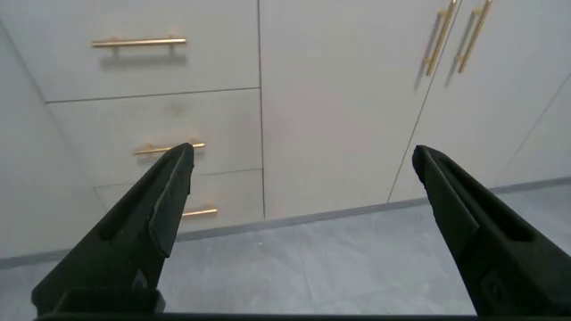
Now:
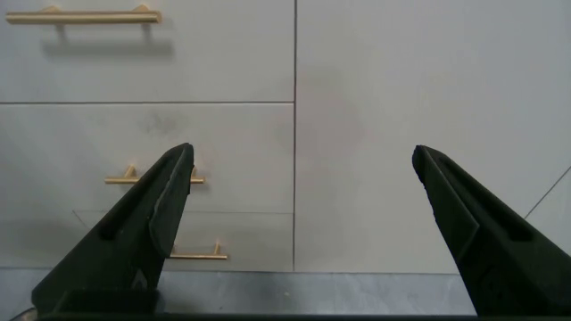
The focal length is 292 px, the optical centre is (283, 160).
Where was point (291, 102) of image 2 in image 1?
[258, 88]
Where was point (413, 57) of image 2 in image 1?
[323, 58]
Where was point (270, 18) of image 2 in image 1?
[245, 39]
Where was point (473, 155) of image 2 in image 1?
[368, 116]
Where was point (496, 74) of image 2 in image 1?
[368, 65]
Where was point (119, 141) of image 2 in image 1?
[142, 124]
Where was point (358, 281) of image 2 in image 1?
[311, 224]
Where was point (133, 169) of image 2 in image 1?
[149, 146]
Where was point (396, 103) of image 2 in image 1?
[318, 85]
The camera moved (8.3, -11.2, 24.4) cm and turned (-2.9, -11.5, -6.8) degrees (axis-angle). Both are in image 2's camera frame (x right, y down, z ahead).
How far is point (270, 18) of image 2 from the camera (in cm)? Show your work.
Match in image 1: (245, 39)
Lens distortion: small
With the camera's turn undone = (245, 39) rotated by (2.9, 11.5, 6.8) degrees = (319, 21)
Disparity in x = 319 − 270 = 49 px
Pixels from centre = 319 − 283 = 36 px
Depth = (focal length × move right − pixels from centre × move ahead) ÷ disparity = (292 × 8.3 − 36 × 24.4) ÷ 49 = (2423.6 − 878.4) ÷ 49 = 1545.2 ÷ 49 = 31.5 cm
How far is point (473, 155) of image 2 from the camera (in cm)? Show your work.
Match in image 1: (368, 116)
Lens distortion: small
With the camera's turn undone = (368, 116) rotated by (2.9, 11.5, 6.8) degrees = (444, 111)
Disparity in y = 111 − 155 = -44 px
Pixels from centre = 111 − 160 = -49 px
Depth = (focal length × move down − pixels from centre × move ahead) ÷ disparity = (292 × (-11.2) − (-49) × 24.4) ÷ (-44) = (-3270.4 − (-1195.6)) ÷ (-44) = -2074.8 ÷ (-44) = 47.2 cm
